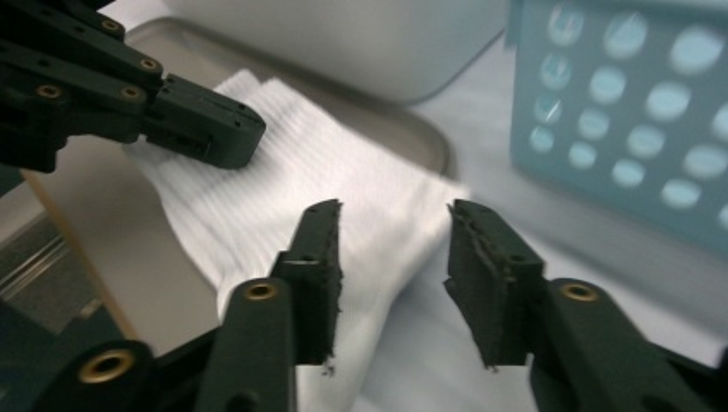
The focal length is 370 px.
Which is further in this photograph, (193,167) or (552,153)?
(193,167)

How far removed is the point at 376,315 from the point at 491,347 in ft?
0.126

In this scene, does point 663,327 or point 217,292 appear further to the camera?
point 217,292

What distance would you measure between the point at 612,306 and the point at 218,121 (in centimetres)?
13.4

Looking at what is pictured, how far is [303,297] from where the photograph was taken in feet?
0.235

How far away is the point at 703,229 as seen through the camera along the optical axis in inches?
4.62

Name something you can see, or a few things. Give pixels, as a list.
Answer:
- sock [347, 210]

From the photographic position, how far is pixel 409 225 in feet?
0.351

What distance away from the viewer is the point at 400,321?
133 mm

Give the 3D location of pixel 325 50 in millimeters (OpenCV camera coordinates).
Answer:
(-19, -82, 196)

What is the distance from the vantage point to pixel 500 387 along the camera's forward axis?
115 mm

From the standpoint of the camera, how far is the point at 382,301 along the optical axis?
10.5cm

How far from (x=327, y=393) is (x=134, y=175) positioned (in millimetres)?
177

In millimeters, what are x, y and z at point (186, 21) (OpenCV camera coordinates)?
(-144, -152, 303)

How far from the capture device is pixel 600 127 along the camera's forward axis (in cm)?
11.7

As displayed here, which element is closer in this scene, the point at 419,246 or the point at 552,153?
the point at 419,246

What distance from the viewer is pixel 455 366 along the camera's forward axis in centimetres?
12.1

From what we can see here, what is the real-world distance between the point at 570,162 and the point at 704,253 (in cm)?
5.1
